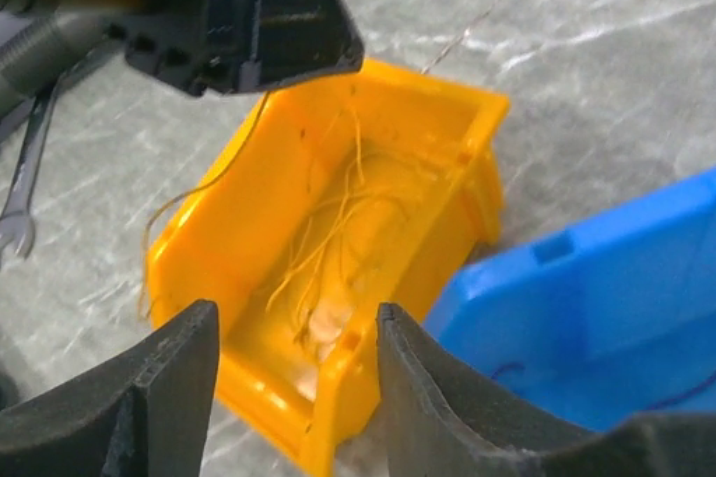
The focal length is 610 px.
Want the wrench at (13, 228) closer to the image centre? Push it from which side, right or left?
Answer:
left
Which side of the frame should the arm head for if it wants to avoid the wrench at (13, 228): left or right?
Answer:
right
